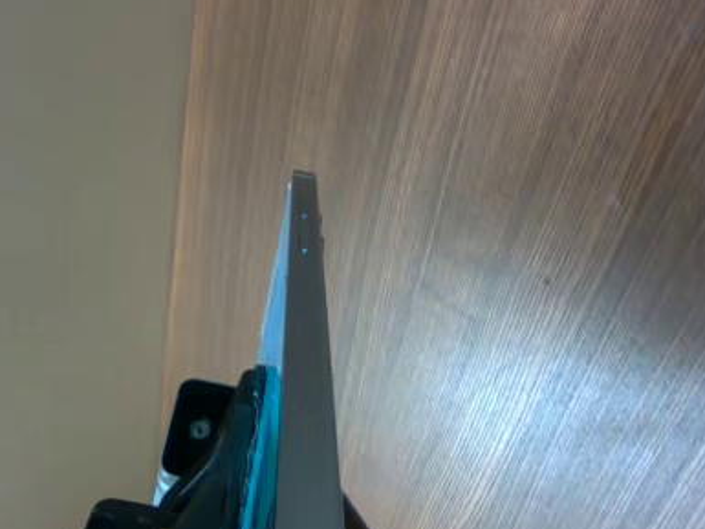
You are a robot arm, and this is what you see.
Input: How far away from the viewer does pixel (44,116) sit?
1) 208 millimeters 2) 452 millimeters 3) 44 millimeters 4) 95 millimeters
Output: 2
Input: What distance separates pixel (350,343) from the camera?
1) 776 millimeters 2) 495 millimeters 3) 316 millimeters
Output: 2
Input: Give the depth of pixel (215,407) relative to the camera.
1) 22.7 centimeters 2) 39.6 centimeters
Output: 1
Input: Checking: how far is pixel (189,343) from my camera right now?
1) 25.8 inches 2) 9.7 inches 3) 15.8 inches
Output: 1
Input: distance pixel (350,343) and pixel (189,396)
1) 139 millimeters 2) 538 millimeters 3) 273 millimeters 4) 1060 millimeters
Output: 3
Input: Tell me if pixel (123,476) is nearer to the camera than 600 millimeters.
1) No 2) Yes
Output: 1
